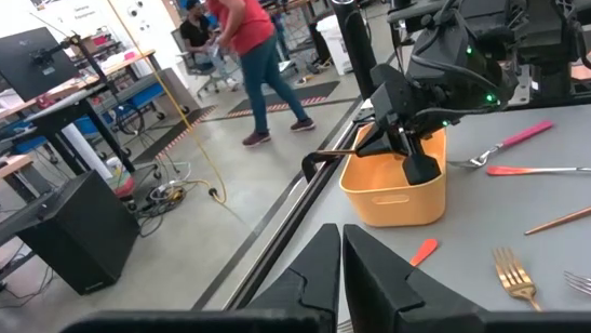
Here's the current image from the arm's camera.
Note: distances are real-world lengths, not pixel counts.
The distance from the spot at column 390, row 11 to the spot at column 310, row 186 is 2.3 feet.
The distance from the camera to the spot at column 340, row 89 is 12.3 feet.
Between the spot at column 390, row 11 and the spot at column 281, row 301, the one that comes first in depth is the spot at column 281, row 301.
